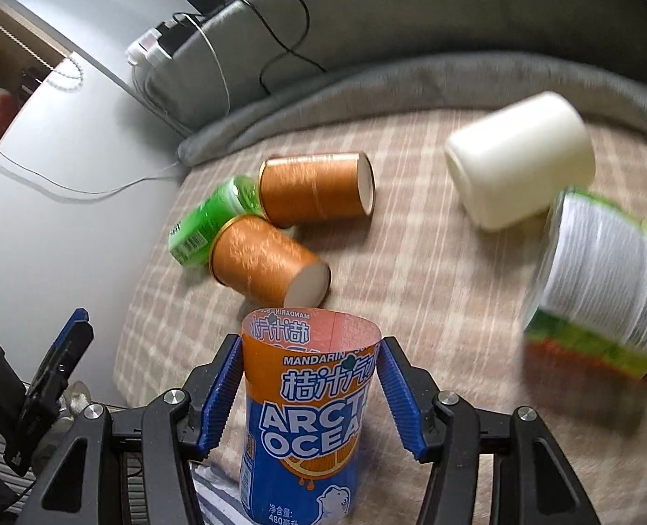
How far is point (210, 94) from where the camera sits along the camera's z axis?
390 millimetres

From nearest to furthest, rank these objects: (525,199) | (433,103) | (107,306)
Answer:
(525,199) < (433,103) < (107,306)

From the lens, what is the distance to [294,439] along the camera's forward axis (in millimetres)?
94

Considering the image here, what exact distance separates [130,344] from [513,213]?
0.51 meters

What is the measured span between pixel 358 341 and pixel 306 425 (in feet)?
0.12

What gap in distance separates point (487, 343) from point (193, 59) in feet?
1.61

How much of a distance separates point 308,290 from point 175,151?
52.3 centimetres

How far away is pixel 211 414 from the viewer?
0.240ft

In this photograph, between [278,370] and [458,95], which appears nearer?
[278,370]

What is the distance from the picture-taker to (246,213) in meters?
0.26

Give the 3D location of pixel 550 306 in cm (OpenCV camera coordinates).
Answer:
(9.5, 1.8, 9.0)

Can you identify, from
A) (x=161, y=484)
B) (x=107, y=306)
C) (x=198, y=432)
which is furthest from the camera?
(x=107, y=306)

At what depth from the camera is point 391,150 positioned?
0.873 feet

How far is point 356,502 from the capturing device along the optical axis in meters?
0.14

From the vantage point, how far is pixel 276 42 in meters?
0.27

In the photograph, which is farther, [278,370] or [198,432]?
[278,370]

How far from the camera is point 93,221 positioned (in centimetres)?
40.5

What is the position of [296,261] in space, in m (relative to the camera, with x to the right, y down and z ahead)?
(-0.019, -0.001, 0.198)

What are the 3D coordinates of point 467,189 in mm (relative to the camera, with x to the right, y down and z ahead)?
(88, -45, 155)

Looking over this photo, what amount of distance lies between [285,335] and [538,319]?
4.33 inches

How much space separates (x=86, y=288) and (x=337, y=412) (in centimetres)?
53.9

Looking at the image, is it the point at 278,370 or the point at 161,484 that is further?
the point at 278,370

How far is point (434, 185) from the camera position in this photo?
0.23 meters
